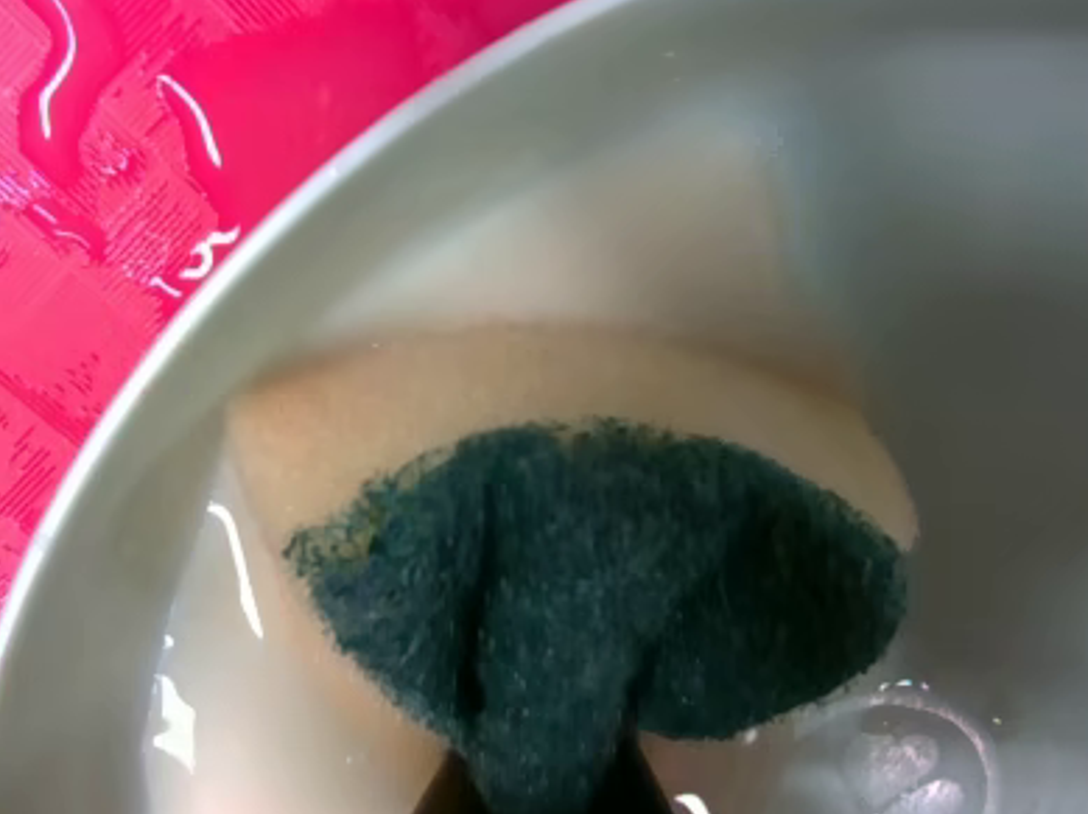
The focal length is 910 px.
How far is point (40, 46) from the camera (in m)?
0.074
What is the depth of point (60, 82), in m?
0.075
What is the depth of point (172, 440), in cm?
8.1
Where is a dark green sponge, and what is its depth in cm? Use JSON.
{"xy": [588, 580], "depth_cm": 8.2}
